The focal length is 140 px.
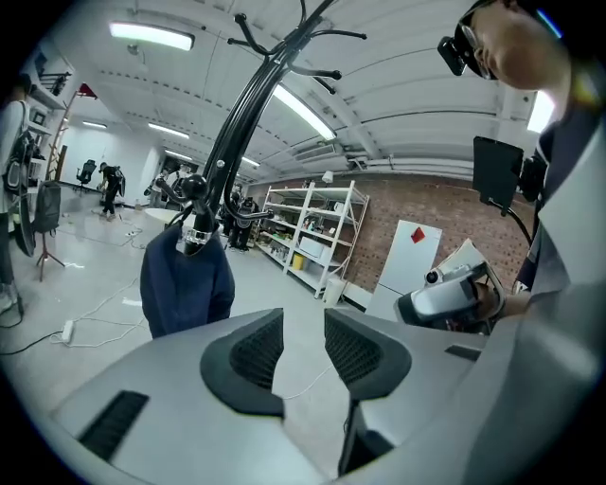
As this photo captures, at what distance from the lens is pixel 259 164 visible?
3.928 m

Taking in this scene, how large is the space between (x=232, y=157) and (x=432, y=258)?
1848mm

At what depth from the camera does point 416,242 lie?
1362mm

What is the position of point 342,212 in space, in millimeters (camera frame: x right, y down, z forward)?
(650, -437, 2292)

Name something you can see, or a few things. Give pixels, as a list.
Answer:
- navy blue jacket (185, 283)

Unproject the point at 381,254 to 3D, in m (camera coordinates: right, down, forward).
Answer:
(1.291, 0.254, 2.180)

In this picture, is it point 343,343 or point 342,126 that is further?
point 342,126

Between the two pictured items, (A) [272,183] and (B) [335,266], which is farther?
(A) [272,183]

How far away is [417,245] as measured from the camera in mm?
1350

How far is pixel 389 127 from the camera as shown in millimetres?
1593

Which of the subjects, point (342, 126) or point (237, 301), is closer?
point (237, 301)

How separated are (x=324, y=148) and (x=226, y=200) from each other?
2.800 m

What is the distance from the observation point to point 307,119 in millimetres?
1593

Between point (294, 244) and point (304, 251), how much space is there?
306 mm

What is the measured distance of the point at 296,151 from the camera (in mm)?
3104

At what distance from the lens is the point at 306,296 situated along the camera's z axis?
221.4cm

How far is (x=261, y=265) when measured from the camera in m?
2.929

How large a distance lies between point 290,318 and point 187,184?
1.754 m
